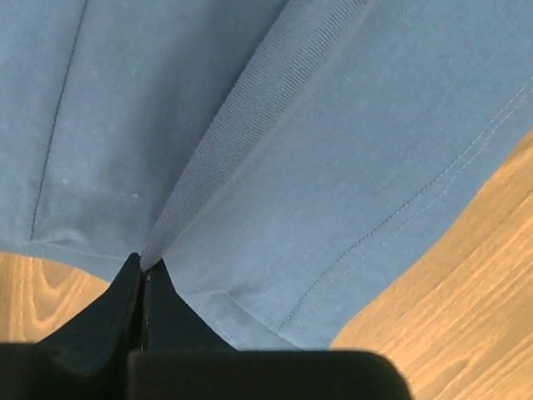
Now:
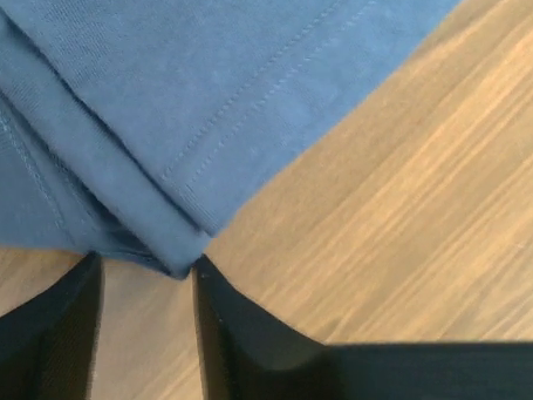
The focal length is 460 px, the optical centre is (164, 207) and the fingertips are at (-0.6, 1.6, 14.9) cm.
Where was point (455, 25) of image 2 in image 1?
[514, 150]
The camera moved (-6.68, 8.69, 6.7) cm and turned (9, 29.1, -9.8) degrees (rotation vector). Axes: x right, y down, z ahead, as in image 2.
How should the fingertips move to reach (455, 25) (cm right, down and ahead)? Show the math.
In image 1: (514, 150)
Lens distortion: small
Corrected for the turn = (514, 150) rotated by (-9, -29.1, 9.8) degrees = (229, 258)
Disparity in y = 258 - 25 = 233 px
Pixels from centre = 258 - 207 = 51 px
Depth = (focal length * move down - pixels from centre * move ahead) / disparity = (460 * 8.69 - 51 * 6.7) / 233 = (3997.4 - 341.7) / 233 = 3655.7 / 233 = 15.7 cm
Right of the camera = (x - centre x) * depth / focal length = (455 - 164) * 15.7 / 460 = 9.9 cm
Down from the camera = (y - centre y) * depth / focal length = (25 - 207) * 15.7 / 460 = -6.2 cm
From the fingertips = (right, down, depth) - fingertips = (9.9, -6.2, 15.7) - (-0.6, 1.6, 14.9) = (10.5, -7.8, 0.8) cm
Would the fingertips close on that exact spot? no
